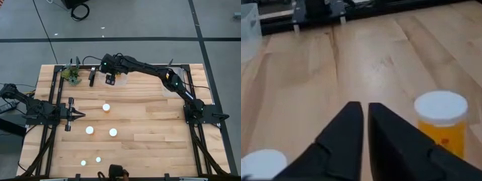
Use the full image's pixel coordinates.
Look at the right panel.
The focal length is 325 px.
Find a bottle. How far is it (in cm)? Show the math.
Position in the image: (441, 121)
Edges: (417, 122), (466, 125)
Span in the image = √((466 - 417)² + (125 - 122)²) = 49 px
True span ≈ 4.1 cm
Distance from the camera = focal length × true span / span in the image = 325 × 4.1 / 49 = 27.2 cm
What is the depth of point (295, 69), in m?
0.555
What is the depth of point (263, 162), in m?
0.253
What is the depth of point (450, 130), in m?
0.275
